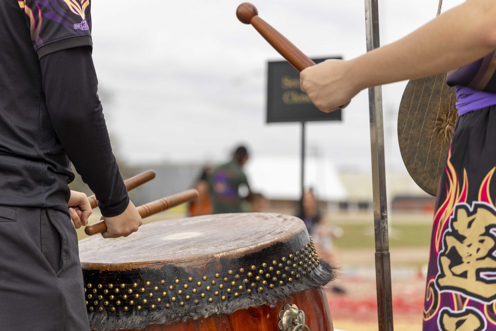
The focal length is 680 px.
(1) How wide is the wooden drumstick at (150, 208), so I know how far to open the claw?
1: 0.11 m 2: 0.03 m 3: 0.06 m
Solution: 2
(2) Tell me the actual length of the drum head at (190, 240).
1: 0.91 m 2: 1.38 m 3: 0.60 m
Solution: 3
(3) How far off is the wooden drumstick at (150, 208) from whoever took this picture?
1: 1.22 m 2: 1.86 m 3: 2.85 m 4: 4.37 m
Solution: 2
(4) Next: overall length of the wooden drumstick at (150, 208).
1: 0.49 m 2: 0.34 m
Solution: 2
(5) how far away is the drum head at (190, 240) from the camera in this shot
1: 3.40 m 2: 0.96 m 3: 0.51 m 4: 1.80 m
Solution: 4
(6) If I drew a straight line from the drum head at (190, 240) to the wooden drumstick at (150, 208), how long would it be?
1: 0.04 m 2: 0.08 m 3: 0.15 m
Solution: 3
